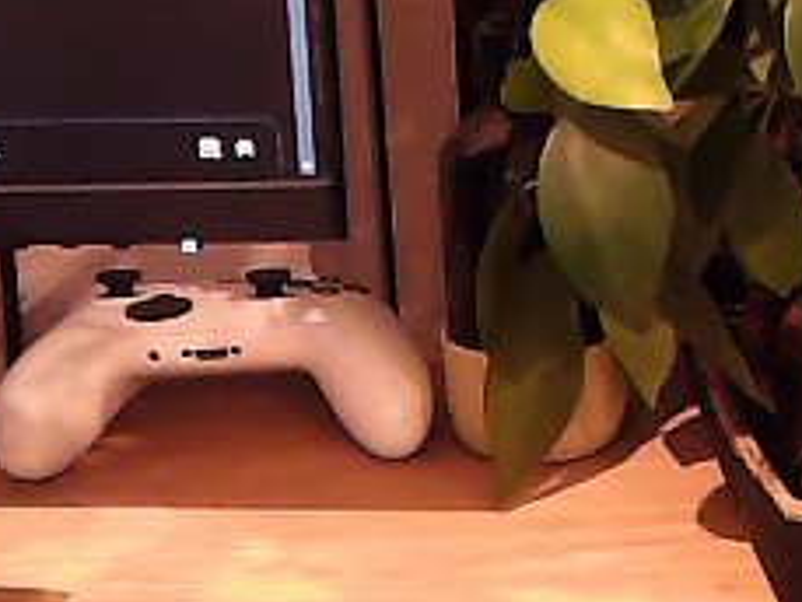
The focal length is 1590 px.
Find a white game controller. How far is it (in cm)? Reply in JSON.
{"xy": [281, 320], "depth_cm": 58.1}
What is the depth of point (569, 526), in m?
0.515
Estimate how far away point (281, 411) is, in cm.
61.7
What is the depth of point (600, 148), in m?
0.418
